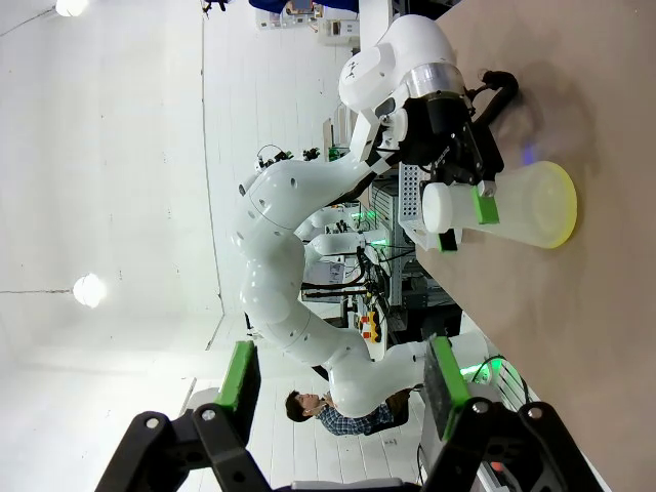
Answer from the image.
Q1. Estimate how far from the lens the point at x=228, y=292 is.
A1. 14 feet

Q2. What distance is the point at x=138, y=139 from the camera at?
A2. 12 feet

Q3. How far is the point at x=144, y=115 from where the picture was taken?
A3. 11 feet

